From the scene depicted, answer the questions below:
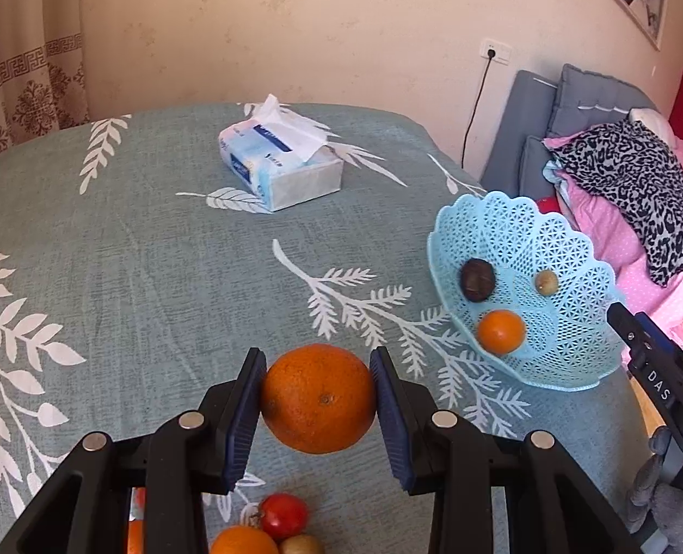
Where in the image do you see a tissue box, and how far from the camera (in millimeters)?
(278, 162), 309 millimeters

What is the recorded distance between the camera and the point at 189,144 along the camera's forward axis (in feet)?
1.251

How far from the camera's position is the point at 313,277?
0.283m

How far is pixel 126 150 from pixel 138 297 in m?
0.247

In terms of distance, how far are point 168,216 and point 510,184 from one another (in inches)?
59.95

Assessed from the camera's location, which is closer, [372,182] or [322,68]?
[372,182]

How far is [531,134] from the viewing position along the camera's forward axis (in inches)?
50.19

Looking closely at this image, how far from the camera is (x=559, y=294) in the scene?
0.997ft

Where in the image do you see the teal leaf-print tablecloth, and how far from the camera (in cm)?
(104, 293), 22.8 cm

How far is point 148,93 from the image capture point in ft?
2.728

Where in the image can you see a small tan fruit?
(546, 282)

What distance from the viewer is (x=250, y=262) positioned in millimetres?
282

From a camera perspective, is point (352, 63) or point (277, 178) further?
point (352, 63)

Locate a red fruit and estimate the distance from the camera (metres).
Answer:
(284, 516), 0.143 metres

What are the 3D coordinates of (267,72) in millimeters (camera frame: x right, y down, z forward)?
(-232, -673, 932)

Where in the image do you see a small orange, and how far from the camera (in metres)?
(501,331), 0.242 metres

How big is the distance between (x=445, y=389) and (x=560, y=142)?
149.0cm

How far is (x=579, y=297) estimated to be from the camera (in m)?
0.288

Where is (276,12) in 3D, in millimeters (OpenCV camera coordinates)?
(-185, -825, 789)

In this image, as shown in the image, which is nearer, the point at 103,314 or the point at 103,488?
the point at 103,488

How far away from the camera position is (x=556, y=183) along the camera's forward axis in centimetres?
120.7

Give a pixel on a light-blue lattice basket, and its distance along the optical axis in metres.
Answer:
(485, 217), 0.324 metres

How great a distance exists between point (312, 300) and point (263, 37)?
38.79 inches
